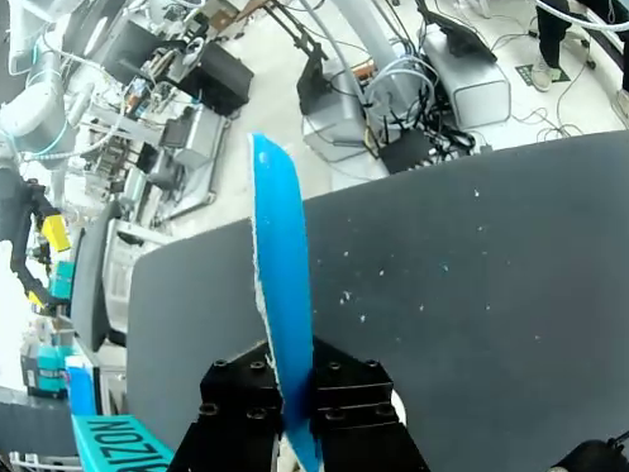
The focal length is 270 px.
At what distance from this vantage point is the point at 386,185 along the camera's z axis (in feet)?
0.768

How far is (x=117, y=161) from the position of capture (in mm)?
2890

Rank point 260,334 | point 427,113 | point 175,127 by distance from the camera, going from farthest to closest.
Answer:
point 175,127
point 427,113
point 260,334

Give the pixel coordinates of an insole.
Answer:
[281,273]

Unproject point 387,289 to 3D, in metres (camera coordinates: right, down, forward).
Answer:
(0.059, 0.042, 0.207)

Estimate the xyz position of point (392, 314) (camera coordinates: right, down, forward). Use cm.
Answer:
(6.2, 6.1, 19.8)

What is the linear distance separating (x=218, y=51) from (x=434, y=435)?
2397 mm

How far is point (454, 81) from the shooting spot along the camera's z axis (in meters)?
0.660

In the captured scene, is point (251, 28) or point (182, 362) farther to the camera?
point (251, 28)

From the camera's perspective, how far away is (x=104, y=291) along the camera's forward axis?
0.858 meters

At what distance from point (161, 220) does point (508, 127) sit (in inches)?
98.47

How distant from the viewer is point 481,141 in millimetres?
789

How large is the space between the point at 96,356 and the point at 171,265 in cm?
103.7

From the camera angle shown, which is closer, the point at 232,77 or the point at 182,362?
the point at 182,362

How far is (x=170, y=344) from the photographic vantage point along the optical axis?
36.3cm

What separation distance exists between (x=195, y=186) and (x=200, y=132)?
1.331 ft

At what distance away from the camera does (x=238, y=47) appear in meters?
2.547

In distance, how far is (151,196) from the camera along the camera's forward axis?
2.535 metres
